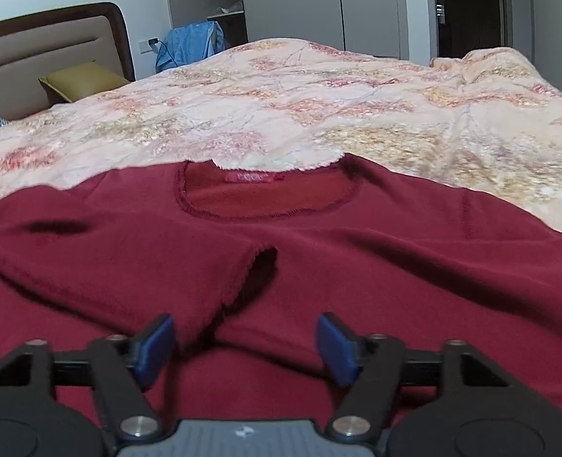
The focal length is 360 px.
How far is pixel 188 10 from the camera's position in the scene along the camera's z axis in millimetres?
2587

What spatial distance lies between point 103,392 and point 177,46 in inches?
109.74

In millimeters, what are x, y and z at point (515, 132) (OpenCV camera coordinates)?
(313, -125, 392)

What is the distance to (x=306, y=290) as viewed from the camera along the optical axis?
0.628ft

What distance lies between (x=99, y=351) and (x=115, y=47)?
2281 mm

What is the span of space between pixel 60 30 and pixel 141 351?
6.948 feet

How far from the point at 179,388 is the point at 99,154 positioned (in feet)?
1.48

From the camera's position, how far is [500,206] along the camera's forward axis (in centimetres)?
23.4

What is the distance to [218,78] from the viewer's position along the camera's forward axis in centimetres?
112.3

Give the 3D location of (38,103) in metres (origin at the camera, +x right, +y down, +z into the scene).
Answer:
(-1.194, -0.635, 1.430)

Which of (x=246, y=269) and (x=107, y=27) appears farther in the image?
(x=107, y=27)

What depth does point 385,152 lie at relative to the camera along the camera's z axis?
15.12 inches

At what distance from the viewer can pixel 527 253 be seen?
0.595ft

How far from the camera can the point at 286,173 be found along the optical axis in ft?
1.11

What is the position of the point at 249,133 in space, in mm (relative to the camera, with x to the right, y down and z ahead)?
(-41, -127, 470)

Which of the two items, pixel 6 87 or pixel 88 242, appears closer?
pixel 88 242

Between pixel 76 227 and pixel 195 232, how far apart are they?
12.9 cm

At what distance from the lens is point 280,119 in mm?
541

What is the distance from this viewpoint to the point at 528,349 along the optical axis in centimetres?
13.0

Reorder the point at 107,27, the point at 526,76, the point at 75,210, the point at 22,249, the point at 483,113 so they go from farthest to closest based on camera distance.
the point at 107,27
the point at 526,76
the point at 483,113
the point at 75,210
the point at 22,249

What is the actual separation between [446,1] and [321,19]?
191.0cm

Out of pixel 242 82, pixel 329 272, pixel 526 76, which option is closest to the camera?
pixel 329 272

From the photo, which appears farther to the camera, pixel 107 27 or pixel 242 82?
pixel 107 27
